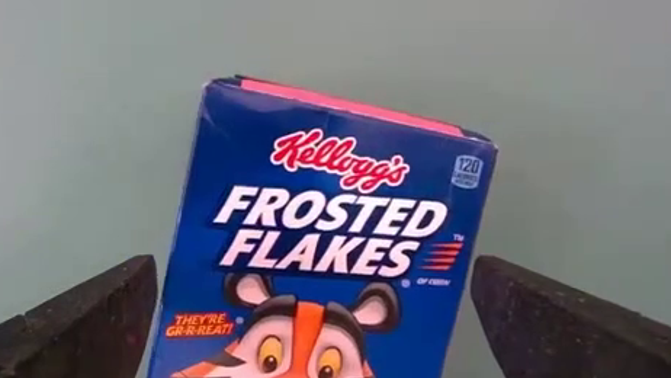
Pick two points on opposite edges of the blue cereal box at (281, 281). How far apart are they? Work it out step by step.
Real size ~ 6.8 cm
Edge pixels: (170, 259), (455, 317)
Apparent size = sqrt((455 - 170)**2 + (317 - 259)**2) = 291 px
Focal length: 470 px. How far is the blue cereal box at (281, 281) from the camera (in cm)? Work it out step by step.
Distance from the camera = focal length * real size / apparent size = 470 * 6.8 / 291 = 11.0 cm
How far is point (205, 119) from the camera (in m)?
0.100
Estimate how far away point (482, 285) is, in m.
0.103
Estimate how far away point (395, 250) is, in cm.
10.8
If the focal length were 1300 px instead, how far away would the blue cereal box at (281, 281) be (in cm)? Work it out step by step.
Distance from the camera = focal length * real size / apparent size = 1300 * 6.8 / 291 = 30.4 cm
